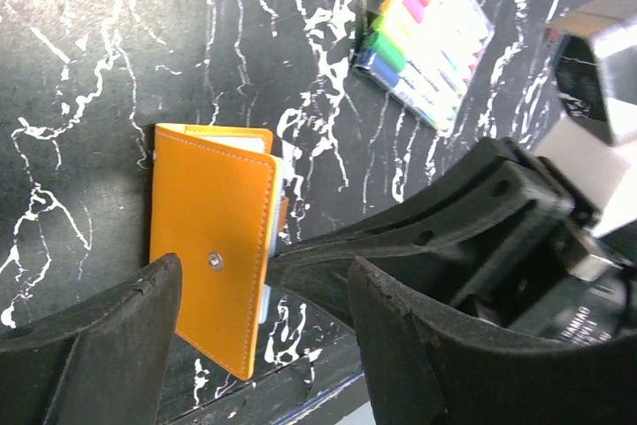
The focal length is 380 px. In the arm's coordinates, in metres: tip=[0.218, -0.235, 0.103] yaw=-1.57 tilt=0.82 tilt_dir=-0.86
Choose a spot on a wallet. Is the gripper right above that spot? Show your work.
Wallet: pixel (217, 201)
Where the gripper would land: (217, 233)
Error right in the picture ≈ 0.003 m
Error up in the picture ≈ 0.013 m
Picture right, in the arm's axes = (cos(yaw), sin(yaw)) = (cos(-1.57), sin(-1.57)) = (0.001, -1.000)
Picture up, in the arm's axes = (-sin(yaw), cos(yaw)) = (1.000, 0.001)
Move = error right * picture right + error up * picture up = 0.003 * (0.001, -1.000) + 0.013 * (1.000, 0.001) = (0.013, -0.003) m
Goal = tip + move = (0.218, -0.235) + (0.013, -0.003) = (0.231, -0.238) m
Distance to move = sqrt(0.013^2 + (-0.003)^2) = 0.013 m
Lined up (within 0.02 m)? 0.013 < 0.02, so yes
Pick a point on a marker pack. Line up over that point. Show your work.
Marker pack: pixel (428, 37)
Where the gripper would land: (217, 233)
Error right in the picture ≈ 0.211 m
Error up in the picture ≈ 0.091 m
Picture right, in the arm's axes = (cos(yaw), sin(yaw)) = (cos(-1.57), sin(-1.57)) = (0.001, -1.000)
Picture up, in the arm's axes = (-sin(yaw), cos(yaw)) = (1.000, 0.001)
Move = error right * picture right + error up * picture up = 0.211 * (0.001, -1.000) + 0.091 * (1.000, 0.001) = (0.091, -0.211) m
Goal = tip + move = (0.218, -0.235) + (0.091, -0.211) = (0.309, -0.446) m
Distance to move = sqrt(0.091^2 + (-0.211)^2) = 0.230 m
Already lined up (within 0.02 m)? 0.230 >= 0.02, so no
